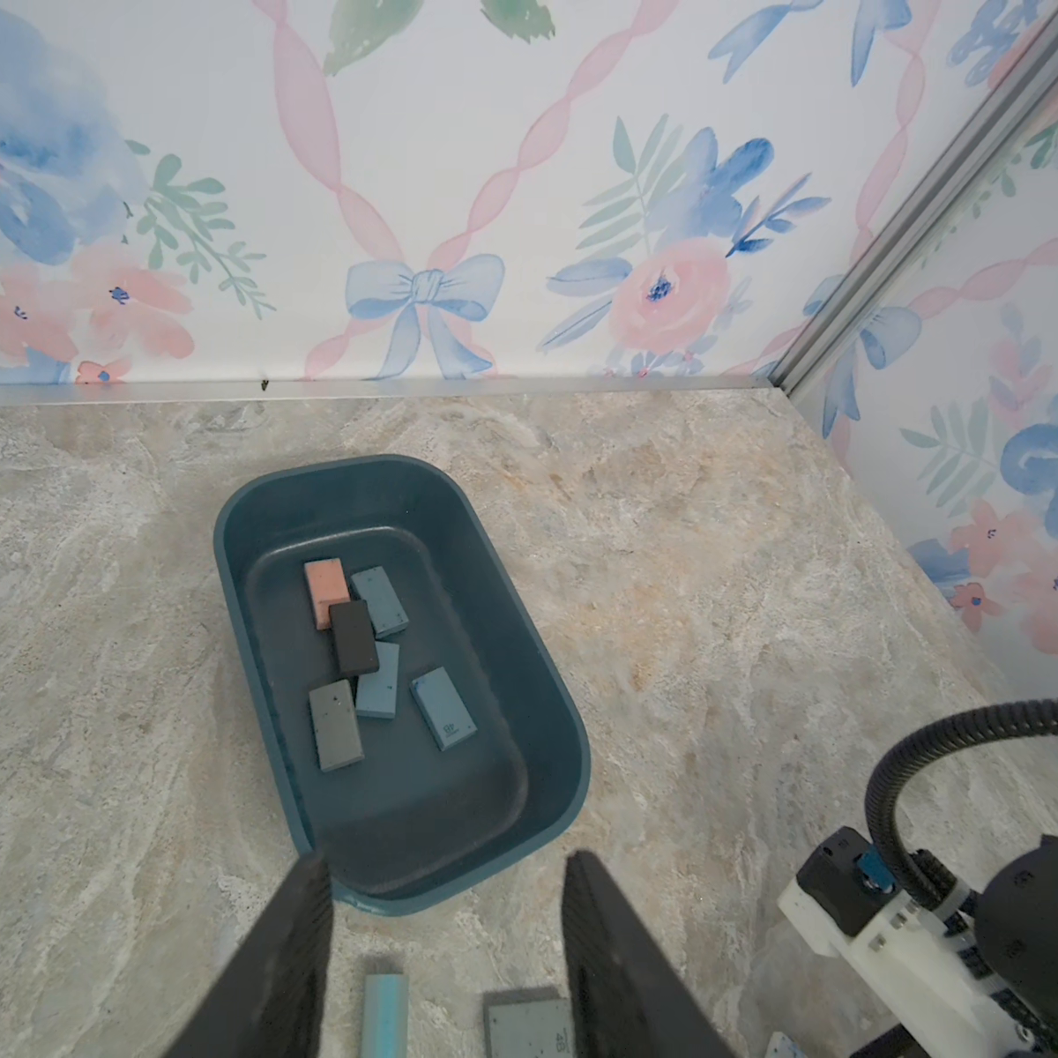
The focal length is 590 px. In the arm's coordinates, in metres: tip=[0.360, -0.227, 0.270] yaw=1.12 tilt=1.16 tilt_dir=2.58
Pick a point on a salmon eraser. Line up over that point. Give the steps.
Salmon eraser: pixel (324, 575)
Going straight down, the gripper lands at: (319, 989)
Error right in the picture ≈ -0.027 m
Error up in the picture ≈ 0.211 m
Picture right, in the arm's axes = (cos(yaw), sin(yaw)) = (cos(1.12), sin(1.12)) = (0.436, 0.900)
Picture up, in the arm's axes = (-sin(yaw), cos(yaw)) = (-0.900, 0.436)
Move = error right · picture right + error up · picture up = -0.027 · (0.436, 0.900) + 0.211 · (-0.900, 0.436) = (-0.202, 0.068) m
Target = tip + move = (0.360, -0.227) + (-0.202, 0.068) = (0.158, -0.159) m
Distance to move = √((-0.202)² + 0.068²) = 0.213 m
Lined up before moving (within 0.02 m)? 0.213 ≥ 0.02, so no
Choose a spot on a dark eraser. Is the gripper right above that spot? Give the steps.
Dark eraser: pixel (353, 633)
Going straight down, the gripper lands at: (319, 989)
Error right in the picture ≈ -0.004 m
Error up in the picture ≈ 0.168 m
Picture right, in the arm's axes = (cos(yaw), sin(yaw)) = (cos(1.12), sin(1.12)) = (0.436, 0.900)
Picture up, in the arm's axes = (-sin(yaw), cos(yaw)) = (-0.900, 0.436)
Move = error right · picture right + error up · picture up = -0.004 · (0.436, 0.900) + 0.168 · (-0.900, 0.436) = (-0.153, 0.070) m
Target = tip + move = (0.360, -0.227) + (-0.153, 0.070) = (0.207, -0.157) m
Distance to move = √((-0.153)² + 0.070²) = 0.168 m
Lined up (within 0.02 m)? 0.168 ≥ 0.02, so no
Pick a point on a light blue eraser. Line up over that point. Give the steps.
Light blue eraser: pixel (377, 685)
Going straight down, the gripper lands at: (319, 989)
Error right in the picture ≈ 0.015 m
Error up in the picture ≈ 0.143 m
Picture right, in the arm's axes = (cos(yaw), sin(yaw)) = (cos(1.12), sin(1.12)) = (0.436, 0.900)
Picture up, in the arm's axes = (-sin(yaw), cos(yaw)) = (-0.900, 0.436)
Move = error right · picture right + error up · picture up = 0.015 · (0.436, 0.900) + 0.143 · (-0.900, 0.436) = (-0.122, 0.076) m
Target = tip + move = (0.360, -0.227) + (-0.122, 0.076) = (0.238, -0.151) m
Distance to move = √((-0.122)² + 0.076²) = 0.144 m
Lined up before moving (within 0.02 m)? 0.144 ≥ 0.02, so no
